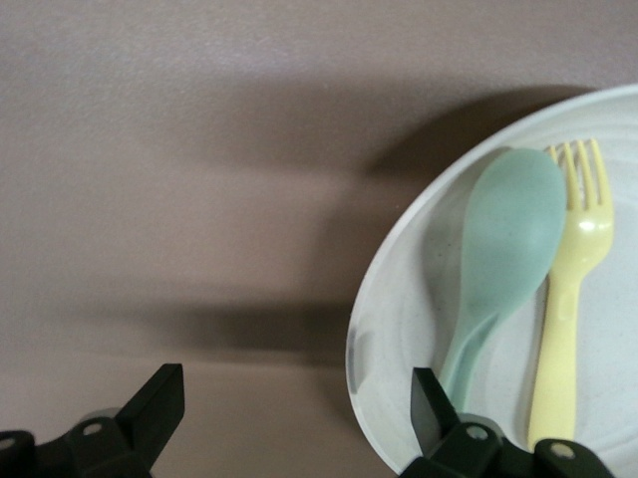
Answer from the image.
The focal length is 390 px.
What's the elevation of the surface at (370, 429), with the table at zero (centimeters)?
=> It's 2.1 centimeters up.
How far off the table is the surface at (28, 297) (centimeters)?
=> Its height is 0.0 centimeters.
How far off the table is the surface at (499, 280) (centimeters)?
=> It's 2.3 centimeters up.
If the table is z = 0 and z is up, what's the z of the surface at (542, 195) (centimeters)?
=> Its height is 2.2 centimeters.
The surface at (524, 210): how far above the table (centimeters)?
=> Its height is 2.4 centimeters.
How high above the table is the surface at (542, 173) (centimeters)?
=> Its height is 1.9 centimeters.
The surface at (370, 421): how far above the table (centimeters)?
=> It's 1.8 centimeters up.
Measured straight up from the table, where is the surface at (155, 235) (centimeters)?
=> It's 0.0 centimeters up.
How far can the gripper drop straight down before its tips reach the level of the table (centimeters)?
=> The tips are 1.9 centimeters up.
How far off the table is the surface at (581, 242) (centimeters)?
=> It's 1.5 centimeters up.
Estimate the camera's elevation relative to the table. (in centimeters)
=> The camera is at 15.2 centimeters.
